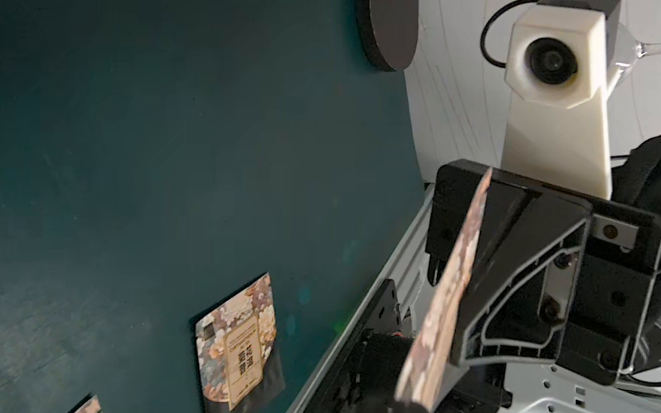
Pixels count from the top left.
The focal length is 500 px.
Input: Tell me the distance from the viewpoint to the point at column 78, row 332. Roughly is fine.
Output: 28 centimeters
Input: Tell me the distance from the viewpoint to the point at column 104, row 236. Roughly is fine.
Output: 28 centimeters
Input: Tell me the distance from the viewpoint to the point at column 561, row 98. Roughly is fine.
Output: 18 centimeters
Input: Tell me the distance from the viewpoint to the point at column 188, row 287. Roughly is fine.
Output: 34 centimeters
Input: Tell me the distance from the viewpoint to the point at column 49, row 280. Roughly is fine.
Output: 26 centimeters
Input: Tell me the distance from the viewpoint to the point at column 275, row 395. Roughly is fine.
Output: 42 centimeters
